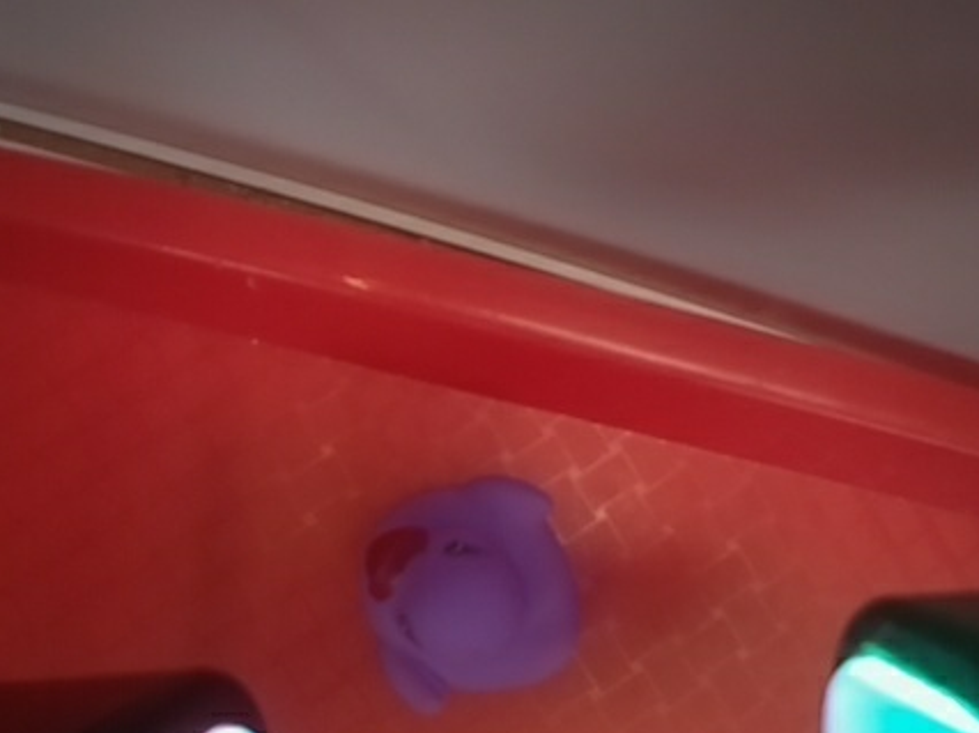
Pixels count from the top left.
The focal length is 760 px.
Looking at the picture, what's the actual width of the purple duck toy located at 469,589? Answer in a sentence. The breadth of the purple duck toy located at 469,589 is about 4.0 cm.
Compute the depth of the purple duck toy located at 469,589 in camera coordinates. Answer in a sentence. The z-distance from the camera to the purple duck toy located at 469,589 is 14.9 cm.
